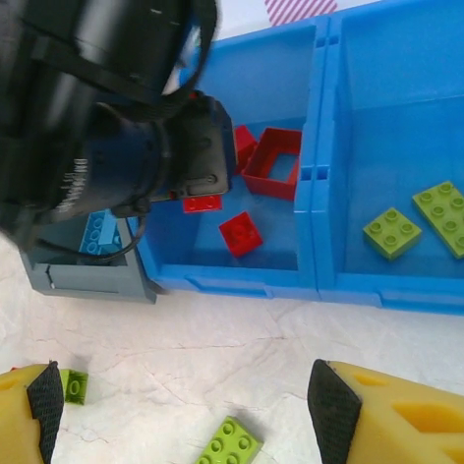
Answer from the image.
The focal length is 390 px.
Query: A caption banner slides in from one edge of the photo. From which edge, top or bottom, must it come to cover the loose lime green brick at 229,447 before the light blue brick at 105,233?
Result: bottom
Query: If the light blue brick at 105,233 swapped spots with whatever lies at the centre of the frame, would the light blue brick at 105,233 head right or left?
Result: right
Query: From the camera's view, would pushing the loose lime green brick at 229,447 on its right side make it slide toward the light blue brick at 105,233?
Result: yes
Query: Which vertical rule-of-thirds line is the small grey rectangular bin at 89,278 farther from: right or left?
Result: right
